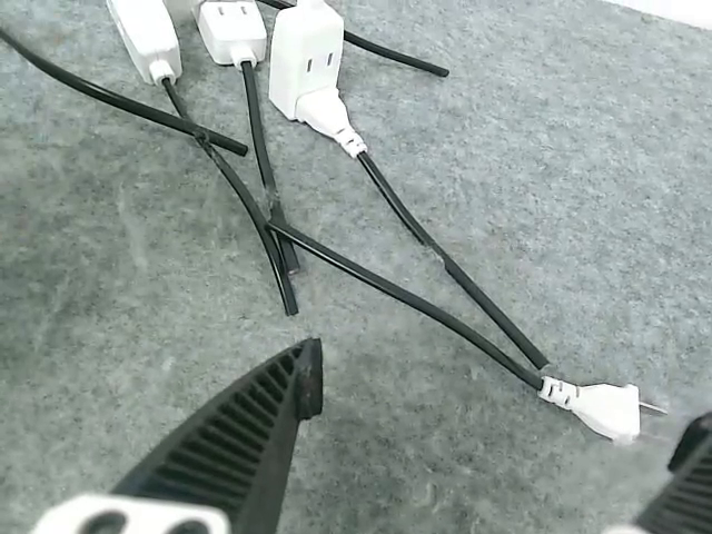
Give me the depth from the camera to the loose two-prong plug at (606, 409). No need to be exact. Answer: 190 mm
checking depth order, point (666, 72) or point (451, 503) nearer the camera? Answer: Point (451, 503)
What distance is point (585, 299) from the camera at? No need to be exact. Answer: 224 mm
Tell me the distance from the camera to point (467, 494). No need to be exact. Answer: 173 mm
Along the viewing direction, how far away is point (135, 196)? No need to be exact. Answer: 204 mm
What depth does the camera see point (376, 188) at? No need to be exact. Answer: 232 mm
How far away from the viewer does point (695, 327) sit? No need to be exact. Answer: 230 mm
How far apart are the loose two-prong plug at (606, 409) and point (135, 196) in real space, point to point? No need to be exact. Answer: 203 mm
